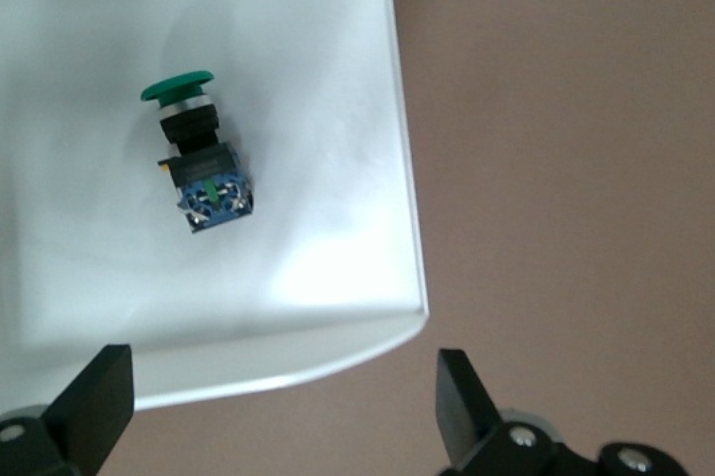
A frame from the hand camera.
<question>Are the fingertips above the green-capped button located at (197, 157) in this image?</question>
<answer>No.</answer>
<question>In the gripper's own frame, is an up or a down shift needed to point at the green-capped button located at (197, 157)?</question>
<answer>It's up in the gripper's frame.</answer>
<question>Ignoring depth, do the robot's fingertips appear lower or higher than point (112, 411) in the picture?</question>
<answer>In the picture, the robot's fingertips appear higher than point (112, 411).</answer>
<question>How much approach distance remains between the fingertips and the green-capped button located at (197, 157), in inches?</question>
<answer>About 4.1 in.</answer>
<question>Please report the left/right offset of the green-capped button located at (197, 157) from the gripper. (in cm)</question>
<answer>Approximately 5.2 cm left.</answer>
